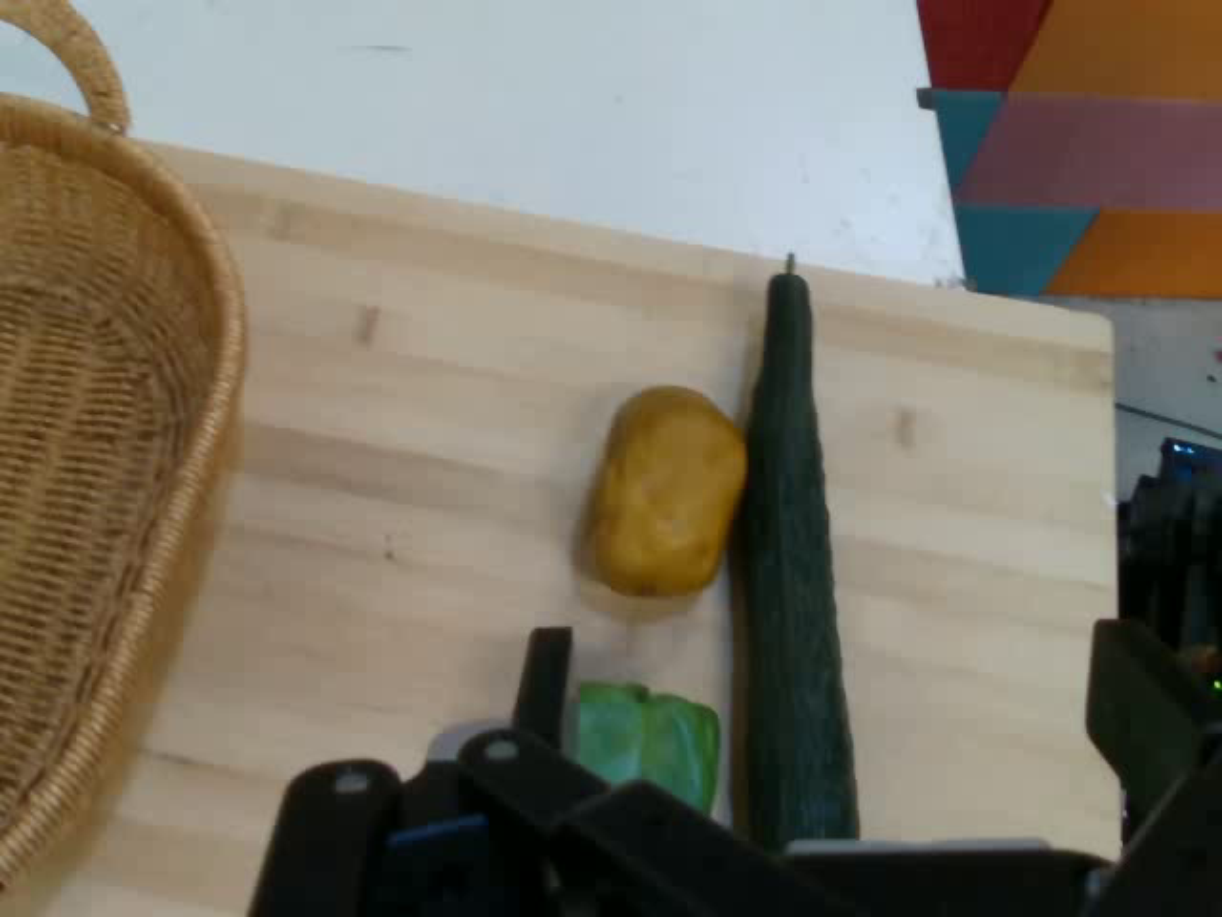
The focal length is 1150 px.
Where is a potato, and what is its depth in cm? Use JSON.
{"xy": [663, 493], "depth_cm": 43.7}
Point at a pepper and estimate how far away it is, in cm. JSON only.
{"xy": [652, 740], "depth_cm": 37.7}
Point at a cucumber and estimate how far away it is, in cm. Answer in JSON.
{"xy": [795, 574], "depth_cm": 43.9}
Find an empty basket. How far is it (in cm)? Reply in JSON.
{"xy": [94, 478], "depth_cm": 47.1}
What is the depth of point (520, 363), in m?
0.514
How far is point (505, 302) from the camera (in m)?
0.529
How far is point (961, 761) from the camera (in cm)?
43.9
